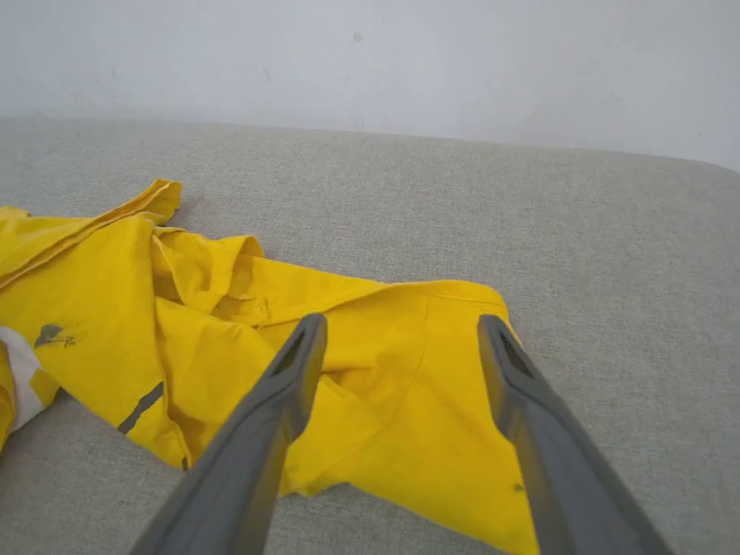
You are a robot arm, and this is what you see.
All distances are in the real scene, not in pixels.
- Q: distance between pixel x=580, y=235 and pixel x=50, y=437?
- 34.8 cm.
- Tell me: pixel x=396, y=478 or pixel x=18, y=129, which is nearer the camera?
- Pixel x=396, y=478.
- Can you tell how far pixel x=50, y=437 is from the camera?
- 19.9 cm.
